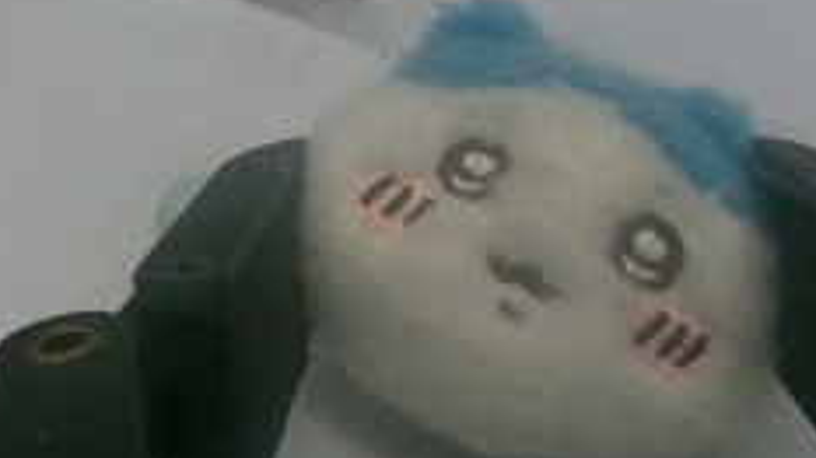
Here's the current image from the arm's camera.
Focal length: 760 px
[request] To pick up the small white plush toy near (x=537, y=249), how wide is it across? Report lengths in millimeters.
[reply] Looks like 53 mm.
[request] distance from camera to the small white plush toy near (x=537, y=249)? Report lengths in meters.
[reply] Somewhere near 0.070 m.
